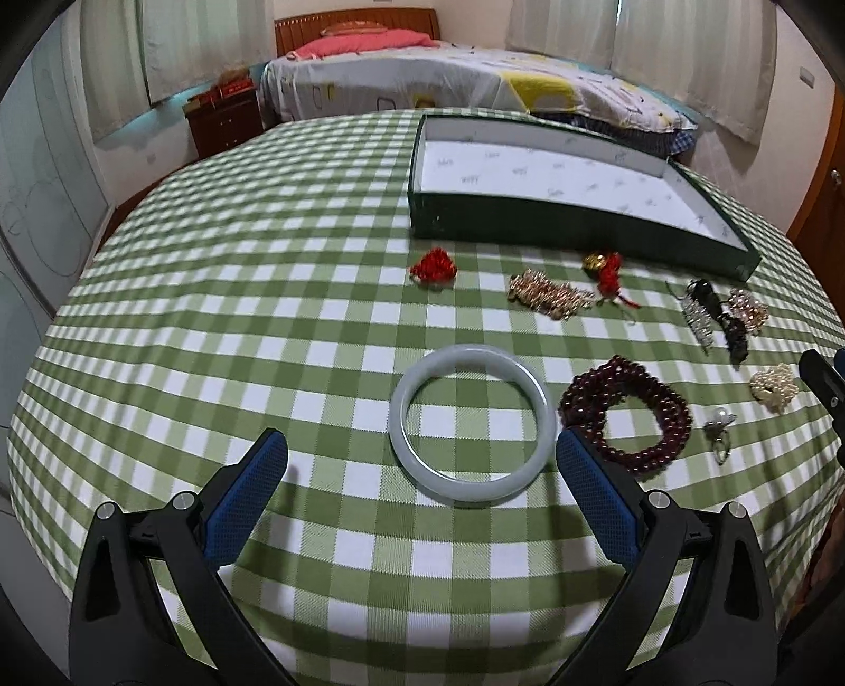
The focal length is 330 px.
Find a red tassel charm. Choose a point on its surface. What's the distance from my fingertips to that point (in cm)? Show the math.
Where the fingertips would meet: pixel (422, 425), depth ≈ 13.1 cm
Red tassel charm: pixel (435, 270), depth ≈ 17.6 cm
Forward = object depth - fingertip depth = 17.6 - 13.1 = 4.5 cm
Right of the fingertips ≈ 0.7 cm
Down from the fingertips ≈ -7.3 cm
Distance = √(forward² + right² + down²) = √(4.5² + 0.7² + (-7.3)²) = 8.6 cm
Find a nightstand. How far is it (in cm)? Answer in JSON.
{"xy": [221, 124], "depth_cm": 135.7}
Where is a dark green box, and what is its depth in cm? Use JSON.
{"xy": [508, 182], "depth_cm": 26.1}
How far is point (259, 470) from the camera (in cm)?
8.8
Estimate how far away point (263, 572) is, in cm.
9.2
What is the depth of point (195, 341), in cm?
16.0
